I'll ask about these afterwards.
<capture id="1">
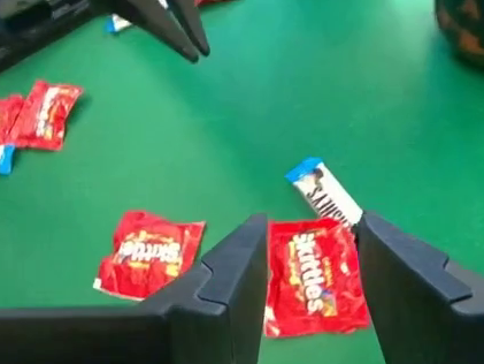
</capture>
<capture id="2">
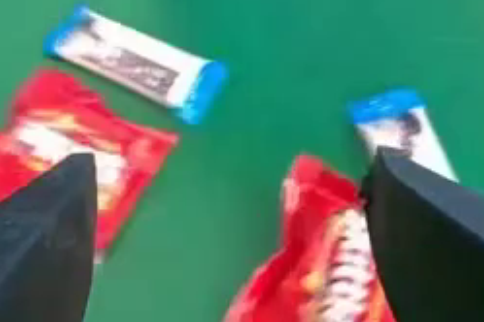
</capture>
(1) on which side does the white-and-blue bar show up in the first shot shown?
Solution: Right.
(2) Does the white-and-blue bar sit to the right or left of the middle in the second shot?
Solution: Left.
